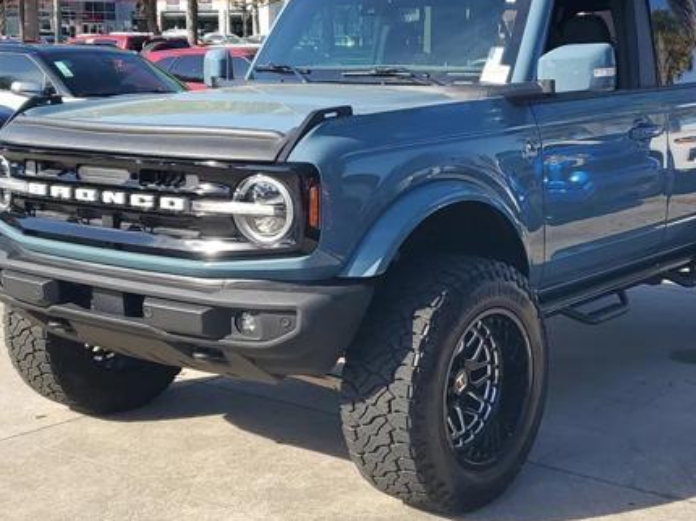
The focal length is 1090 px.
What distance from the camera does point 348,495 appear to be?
4247 millimetres

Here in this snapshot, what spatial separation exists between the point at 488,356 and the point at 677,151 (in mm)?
1821

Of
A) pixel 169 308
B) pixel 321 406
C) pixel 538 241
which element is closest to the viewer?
pixel 169 308

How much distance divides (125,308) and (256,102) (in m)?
0.96

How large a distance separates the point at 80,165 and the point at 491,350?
5.45 feet

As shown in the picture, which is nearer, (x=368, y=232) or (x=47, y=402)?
(x=368, y=232)

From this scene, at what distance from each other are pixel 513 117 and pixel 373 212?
92 centimetres

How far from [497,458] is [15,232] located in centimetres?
205

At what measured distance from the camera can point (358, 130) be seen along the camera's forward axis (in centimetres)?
363

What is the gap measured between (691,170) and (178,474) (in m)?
2.90

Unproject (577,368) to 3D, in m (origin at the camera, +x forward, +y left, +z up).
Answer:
(5.89, -1.25, -0.59)

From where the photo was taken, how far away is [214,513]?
162 inches

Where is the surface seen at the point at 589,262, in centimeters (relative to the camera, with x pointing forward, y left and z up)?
(481, -108, -1)

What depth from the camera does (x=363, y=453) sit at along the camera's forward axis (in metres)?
3.84

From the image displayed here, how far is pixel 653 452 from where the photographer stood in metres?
4.62

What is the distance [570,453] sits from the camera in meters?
4.63

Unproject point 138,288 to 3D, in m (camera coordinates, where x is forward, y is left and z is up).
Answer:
(3.71, 0.70, -0.09)

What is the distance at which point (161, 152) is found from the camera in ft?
12.0

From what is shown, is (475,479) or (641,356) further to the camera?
(641,356)

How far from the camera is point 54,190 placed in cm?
406

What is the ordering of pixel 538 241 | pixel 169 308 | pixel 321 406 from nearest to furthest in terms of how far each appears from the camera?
pixel 169 308 → pixel 538 241 → pixel 321 406

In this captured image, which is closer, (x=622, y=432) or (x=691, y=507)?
(x=691, y=507)

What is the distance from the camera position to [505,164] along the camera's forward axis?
13.7ft
